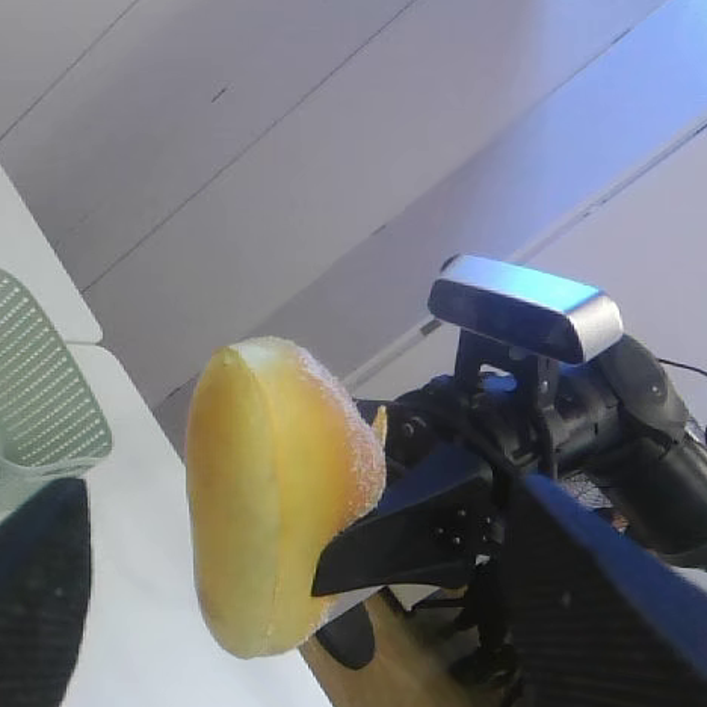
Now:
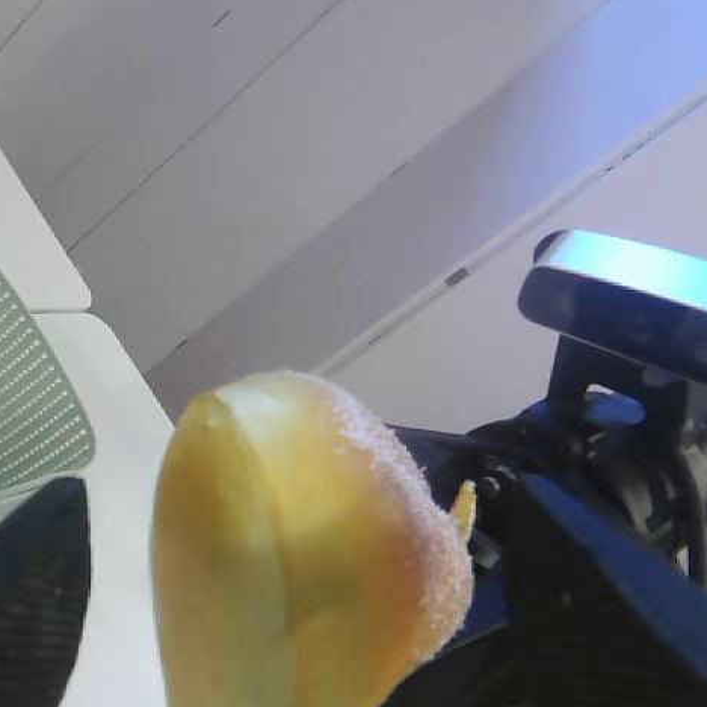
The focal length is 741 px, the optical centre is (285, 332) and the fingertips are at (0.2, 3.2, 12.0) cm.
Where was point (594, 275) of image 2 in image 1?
[474, 284]
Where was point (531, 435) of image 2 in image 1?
[435, 395]
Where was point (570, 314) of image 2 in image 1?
[462, 313]
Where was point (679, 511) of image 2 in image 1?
[537, 447]
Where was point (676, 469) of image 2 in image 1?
[536, 419]
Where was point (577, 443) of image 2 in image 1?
[465, 399]
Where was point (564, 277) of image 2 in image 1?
[456, 286]
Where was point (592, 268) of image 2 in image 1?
[473, 279]
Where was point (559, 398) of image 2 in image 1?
[461, 374]
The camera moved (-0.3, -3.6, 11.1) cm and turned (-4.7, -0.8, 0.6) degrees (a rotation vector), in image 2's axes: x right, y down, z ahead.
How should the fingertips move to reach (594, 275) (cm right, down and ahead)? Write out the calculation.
Same point in image 1: (474, 284)
Lens distortion: small
Corrected for the turn = (474, 284) rotated by (4.7, 0.8, -0.6) degrees = (486, 220)
Disparity in x = 486 − 594 = -108 px
Pixels from centre = 486 − 285 = 201 px
Depth = (focal length × move right − pixels from centre × move ahead) / disparity = (741 × (-0.3) − 201 × 11.1) / (-108) = (-222.3 − 2231.1) / (-108) = -2453.4 / (-108) = 22.7 cm
Right of the camera = (x − centre x) × depth / focal length = (594 − 285) × 22.7 / 741 = 9.5 cm
Down from the camera = (y − centre y) × depth / focal length = (275 − 332) × 22.7 / 741 = -1.7 cm
From the fingertips = (right, down, depth) − fingertips = (9.5, -1.7, 22.7) − (0.2, 3.2, 12.0) = (9.3, -4.9, 10.7) cm
Would the fingertips close on that exact spot? no
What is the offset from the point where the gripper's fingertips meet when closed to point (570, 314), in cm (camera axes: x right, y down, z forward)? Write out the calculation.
Same point in image 1: (462, 313)
Lens distortion: small
Corrected for the turn = (462, 313) rotated by (4.7, 0.8, -0.6) degrees = (473, 250)
Disparity in x = 473 − 570 = -97 px
Pixels from centre = 473 − 285 = 188 px
Depth = (focal length × move right − pixels from centre × move ahead) / disparity = (741 × (-0.3) − 188 × 11.1) / (-97) = (-222.3 − 2086.8) / (-97) = -2309.1 / (-97) = 23.8 cm
Right of the camera = (x − centre x) × depth / focal length = (570 − 285) × 23.8 / 741 = 9.2 cm
Down from the camera = (y − centre y) × depth / focal length = (314 − 332) × 23.8 / 741 = -0.6 cm
From the fingertips = (right, down, depth) − fingertips = (9.2, -0.6, 23.8) − (0.2, 3.2, 12.0) = (9.0, -3.8, 11.8) cm
Would the fingertips close on that exact spot? no
